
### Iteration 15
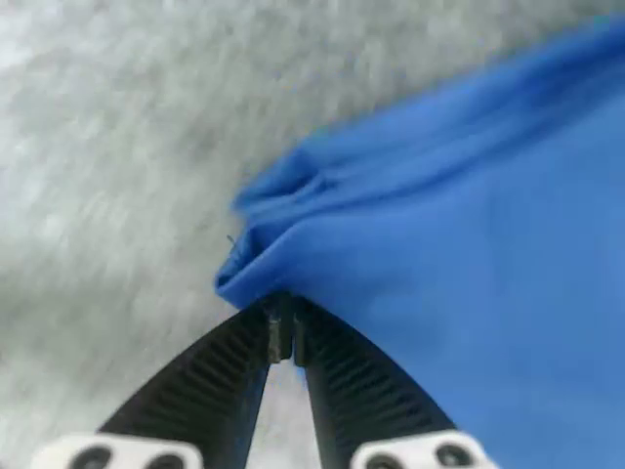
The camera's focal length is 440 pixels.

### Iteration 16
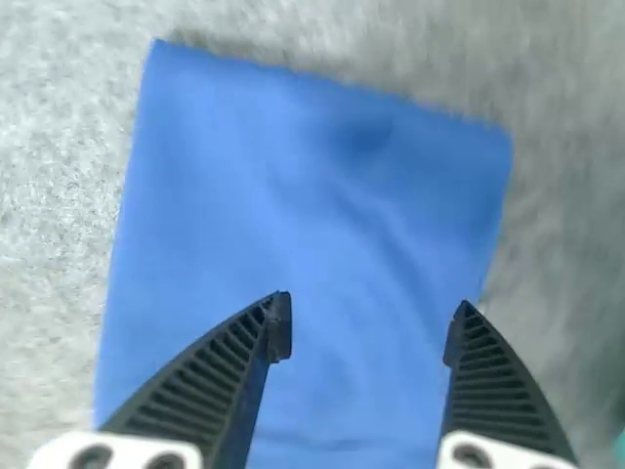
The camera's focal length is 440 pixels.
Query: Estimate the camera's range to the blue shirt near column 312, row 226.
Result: 19.1 cm
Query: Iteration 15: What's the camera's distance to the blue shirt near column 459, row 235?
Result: 12.6 cm
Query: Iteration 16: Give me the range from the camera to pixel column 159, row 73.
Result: 18.9 cm
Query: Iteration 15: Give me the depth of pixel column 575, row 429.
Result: 16.0 cm
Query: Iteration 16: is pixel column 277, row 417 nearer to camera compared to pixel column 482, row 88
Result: nope
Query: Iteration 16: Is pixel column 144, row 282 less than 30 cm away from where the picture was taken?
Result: yep
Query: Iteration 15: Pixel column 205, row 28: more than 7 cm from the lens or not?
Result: yep
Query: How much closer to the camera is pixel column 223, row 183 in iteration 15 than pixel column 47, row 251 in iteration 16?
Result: 8.8 cm
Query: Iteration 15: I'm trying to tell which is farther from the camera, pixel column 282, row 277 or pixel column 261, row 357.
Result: pixel column 282, row 277
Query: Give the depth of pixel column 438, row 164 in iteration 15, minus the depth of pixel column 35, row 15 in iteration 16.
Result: -7.7 cm
